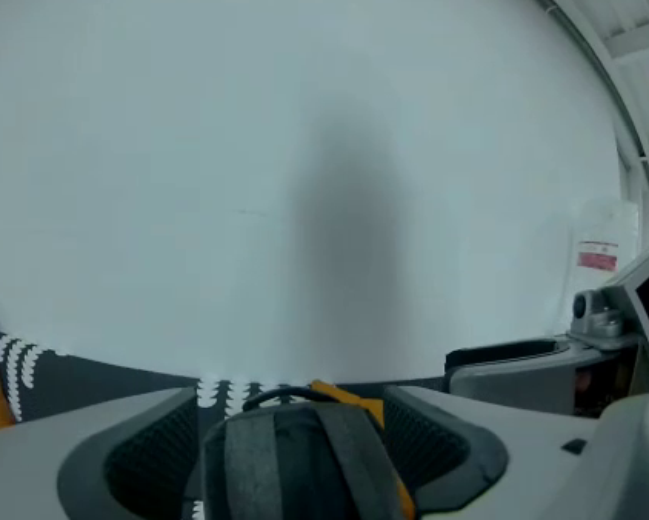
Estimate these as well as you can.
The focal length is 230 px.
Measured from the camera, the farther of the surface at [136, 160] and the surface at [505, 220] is the surface at [505, 220].
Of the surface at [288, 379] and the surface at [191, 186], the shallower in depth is the surface at [191, 186].
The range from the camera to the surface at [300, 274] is 47 cm.
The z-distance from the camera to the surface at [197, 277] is 42 cm.
